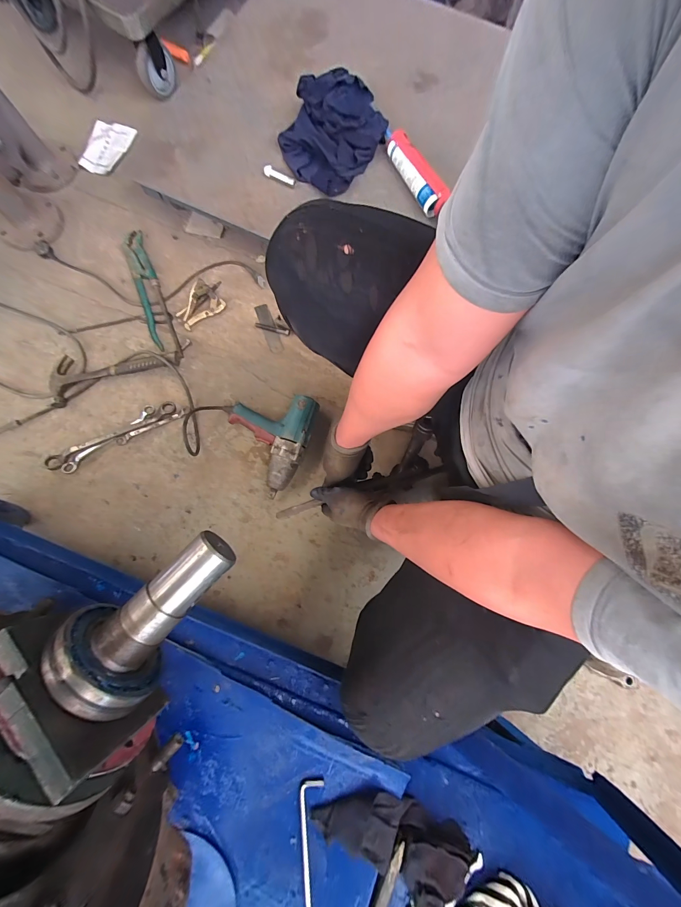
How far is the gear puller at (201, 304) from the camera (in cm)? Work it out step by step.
Opposite edges: (175, 317), (217, 293)
Physical size across the view ≈ 12.8 cm
Size in the image = sqrt((217 - 175)^2 + (317 - 293)^2) = 48 px
Focal length ≈ 320 px
Depth = focal length * physical size / size in the image = 320 * 12.8 / 48 = 85.3 cm
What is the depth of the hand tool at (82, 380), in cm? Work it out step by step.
Opposite edges: (52, 399), (176, 356)
Physical size across the view ≈ 33.6 cm
Size in the image = sqrt((176 - 52)^2 + (399 - 356)^2) = 131 px
Depth = focal length * physical size / size in the image = 320 * 33.6 / 131 = 82.1 cm
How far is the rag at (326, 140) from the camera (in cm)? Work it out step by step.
Opposite edges: (361, 79), (296, 179)
Physical size across the view ≈ 30.6 cm
Size in the image = sqrt((361 - 296)^2 + (179 - 79)^2) = 119 px
Depth = focal length * physical size / size in the image = 320 * 30.6 / 119 = 82.3 cm
